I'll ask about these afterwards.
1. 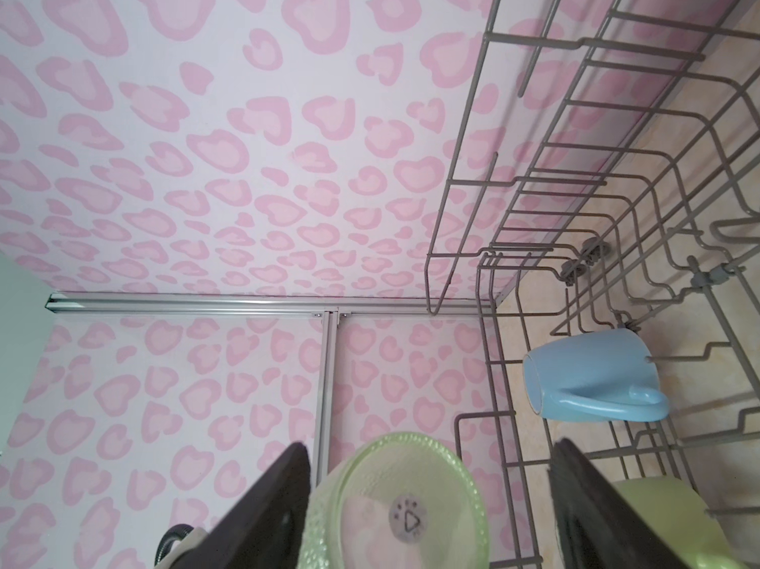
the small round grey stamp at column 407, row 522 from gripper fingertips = 24 mm.
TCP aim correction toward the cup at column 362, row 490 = Left by 19 mm; down by 18 mm.
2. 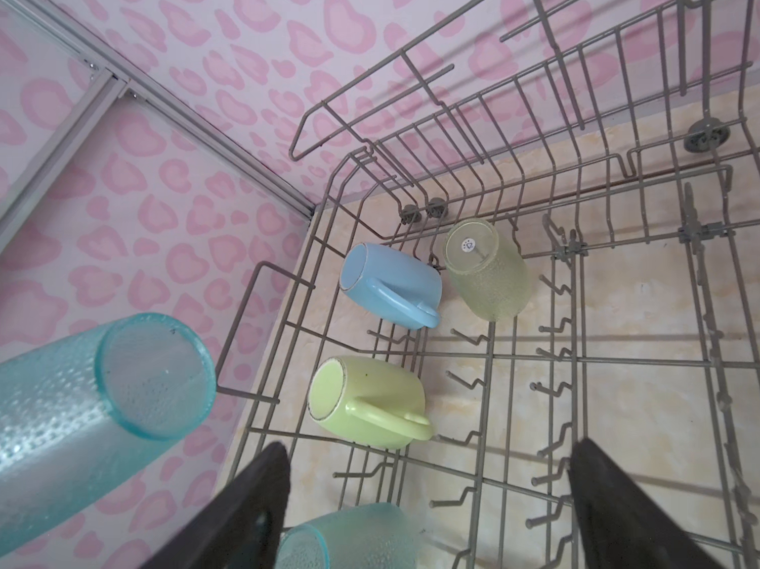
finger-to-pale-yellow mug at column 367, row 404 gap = 231 mm.
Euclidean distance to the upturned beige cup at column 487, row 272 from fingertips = 215 mm.
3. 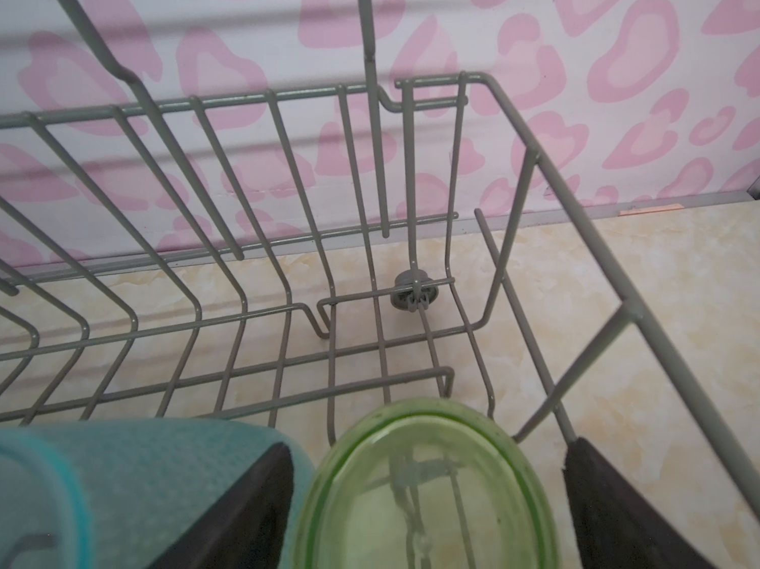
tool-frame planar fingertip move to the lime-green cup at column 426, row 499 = Right by 1 mm; down by 1 mm.
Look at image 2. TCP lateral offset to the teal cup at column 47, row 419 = Left by 140 mm.
